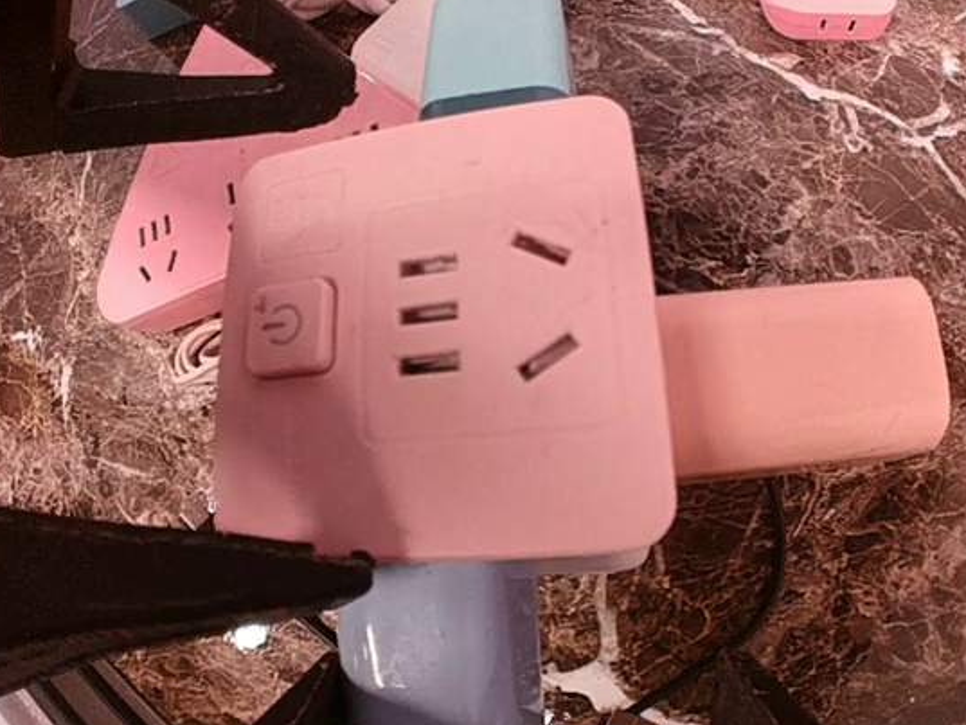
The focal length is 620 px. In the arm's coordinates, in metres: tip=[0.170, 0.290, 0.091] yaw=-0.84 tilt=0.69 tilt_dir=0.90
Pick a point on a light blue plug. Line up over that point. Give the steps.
Light blue plug: at (438, 686)
Spot straight below the gripper: (540, 686)
Error right in the picture ≈ -0.010 m
Error up in the picture ≈ 0.005 m
Picture right, in the arm's axes = (cos(yaw), sin(yaw)) = (cos(-0.84), sin(-0.84)) = (0.667, -0.745)
Picture up, in the arm's axes = (-sin(yaw), cos(yaw)) = (0.745, 0.667)
Move = error right × picture right + error up × picture up = -0.010 × (0.667, -0.745) + 0.005 × (0.745, 0.667) = (-0.003, 0.011) m
Goal = tip + move = (0.170, 0.290) + (-0.003, 0.011) = (0.167, 0.301) m
Length of the move = √((-0.003)² + 0.011²) = 0.011 m
Lined up before moving (within 0.02 m)? 0.011 < 0.02, so yes
